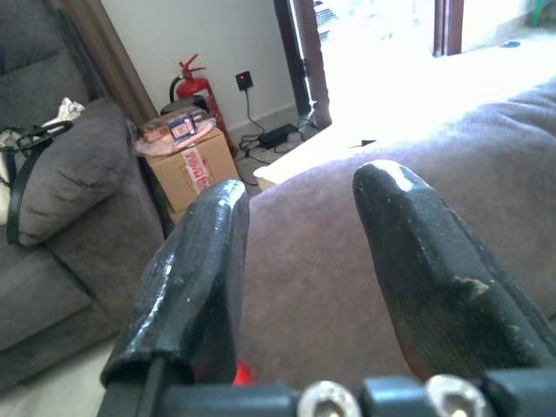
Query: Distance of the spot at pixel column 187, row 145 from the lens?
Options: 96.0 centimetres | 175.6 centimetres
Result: 96.0 centimetres
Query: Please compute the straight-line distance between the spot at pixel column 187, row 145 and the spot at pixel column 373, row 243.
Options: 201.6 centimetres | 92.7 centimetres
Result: 92.7 centimetres
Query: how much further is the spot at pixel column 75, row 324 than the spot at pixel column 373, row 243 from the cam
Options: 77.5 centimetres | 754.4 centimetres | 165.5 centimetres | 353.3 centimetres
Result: 77.5 centimetres
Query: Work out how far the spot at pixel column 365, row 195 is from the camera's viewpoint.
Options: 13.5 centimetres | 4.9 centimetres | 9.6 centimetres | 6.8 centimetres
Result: 9.6 centimetres
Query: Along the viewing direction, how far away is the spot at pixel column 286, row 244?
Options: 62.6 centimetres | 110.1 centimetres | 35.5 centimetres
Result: 35.5 centimetres
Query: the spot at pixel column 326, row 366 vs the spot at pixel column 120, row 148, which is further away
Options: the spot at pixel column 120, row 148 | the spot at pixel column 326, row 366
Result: the spot at pixel column 120, row 148
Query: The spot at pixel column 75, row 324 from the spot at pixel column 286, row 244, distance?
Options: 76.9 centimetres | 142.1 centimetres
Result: 76.9 centimetres
